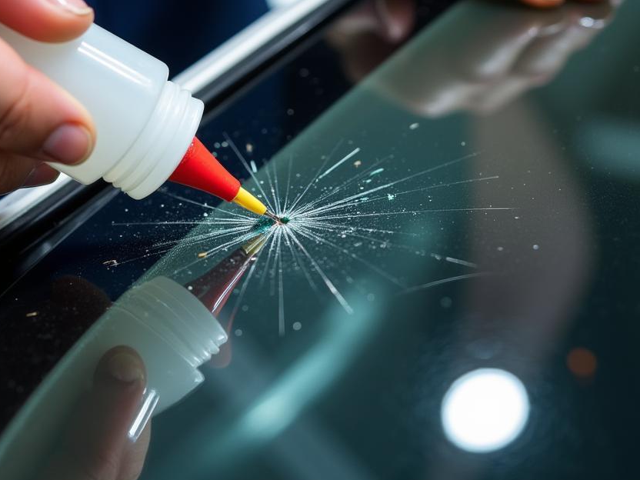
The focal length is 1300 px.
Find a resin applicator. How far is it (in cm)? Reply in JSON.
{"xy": [215, 179], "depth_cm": 31.8}
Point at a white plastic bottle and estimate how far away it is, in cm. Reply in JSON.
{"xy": [103, 89], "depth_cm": 29.9}
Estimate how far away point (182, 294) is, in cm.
30.1
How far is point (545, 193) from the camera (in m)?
0.315
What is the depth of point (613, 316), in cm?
27.4
